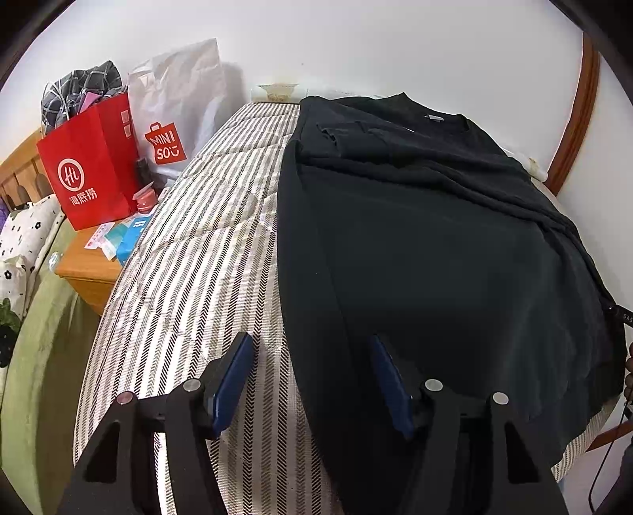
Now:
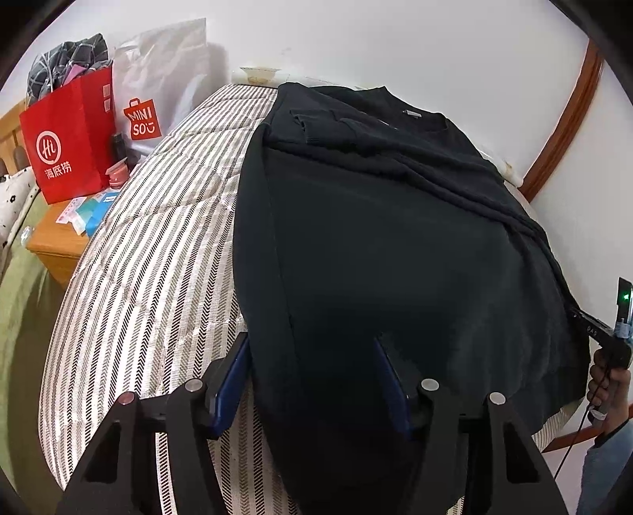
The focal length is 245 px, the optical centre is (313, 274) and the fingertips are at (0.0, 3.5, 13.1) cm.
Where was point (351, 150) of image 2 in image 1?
[384, 161]
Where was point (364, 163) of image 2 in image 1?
[398, 173]
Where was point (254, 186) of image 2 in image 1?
[293, 203]
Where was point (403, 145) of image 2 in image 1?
[433, 151]
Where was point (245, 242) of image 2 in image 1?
[291, 262]
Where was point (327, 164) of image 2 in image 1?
[362, 176]
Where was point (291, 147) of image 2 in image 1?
[325, 162]
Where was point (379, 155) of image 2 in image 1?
[412, 165]
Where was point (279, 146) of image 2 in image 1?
[312, 162]
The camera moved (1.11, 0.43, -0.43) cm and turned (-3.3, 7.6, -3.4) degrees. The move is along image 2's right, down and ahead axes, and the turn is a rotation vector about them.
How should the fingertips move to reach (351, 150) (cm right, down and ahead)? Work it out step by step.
Match in image 1: (384, 161)
Lens distortion: too large to triangulate
Depth by eye: about 23.8 cm
Right of the camera: about 4.1 cm
Down from the camera: about -13.4 cm
Offset = (right, down, depth) - fingertips = (4.1, -13.4, 23.8) - (0.0, 3.5, 13.1) = (4.1, -16.9, 10.7) cm
Between the fingers? no
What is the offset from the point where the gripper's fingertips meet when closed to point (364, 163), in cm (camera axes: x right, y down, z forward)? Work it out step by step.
Match in image 1: (398, 173)
Lens distortion: too large to triangulate
Depth by eye: about 23.5 cm
Right of the camera: about 5.4 cm
Down from the camera: about -11.8 cm
Offset = (right, down, depth) - fingertips = (5.4, -11.8, 23.5) - (0.0, 3.5, 13.1) = (5.4, -15.3, 10.4) cm
Between the fingers? no
